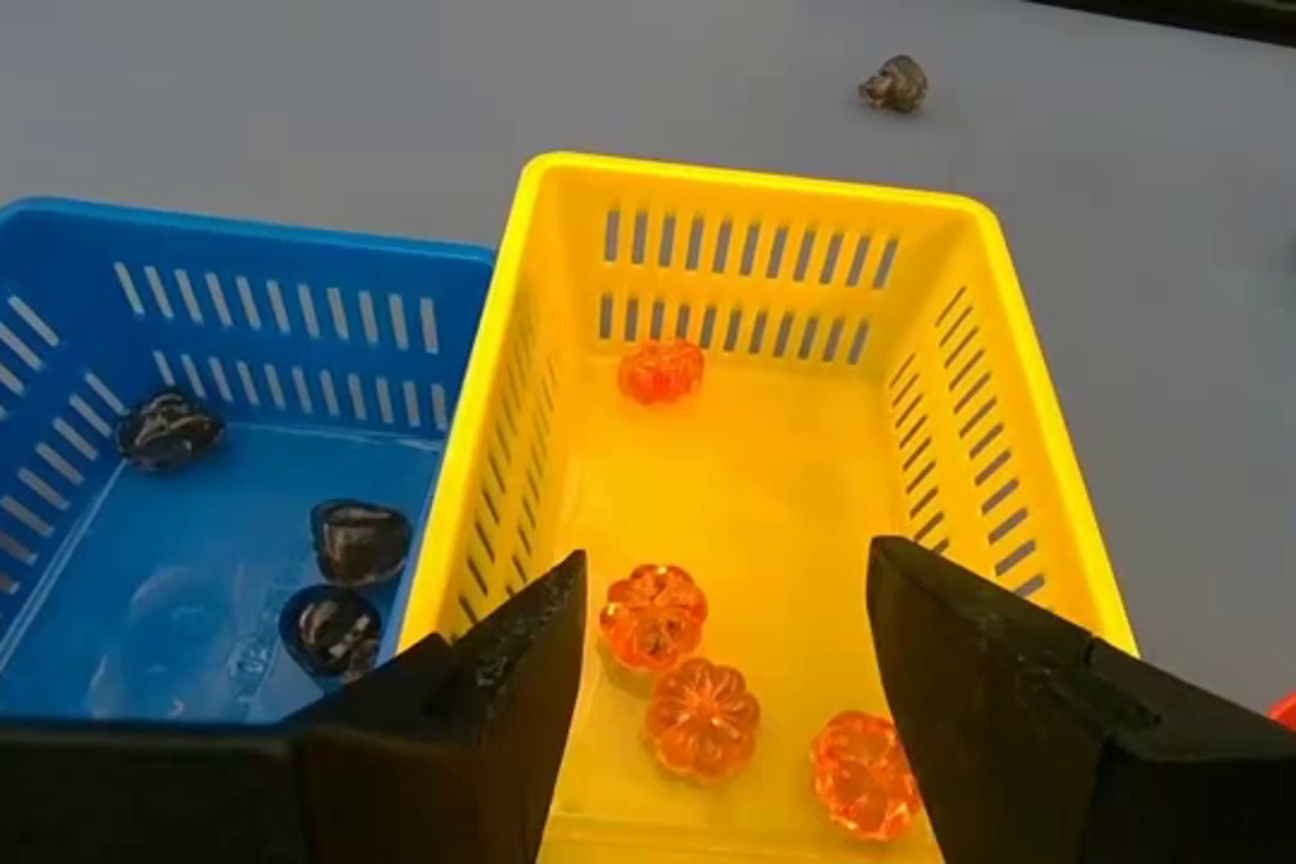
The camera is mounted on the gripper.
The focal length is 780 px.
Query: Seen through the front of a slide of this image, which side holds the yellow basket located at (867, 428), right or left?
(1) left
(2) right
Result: 2
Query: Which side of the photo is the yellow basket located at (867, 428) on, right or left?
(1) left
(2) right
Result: 2
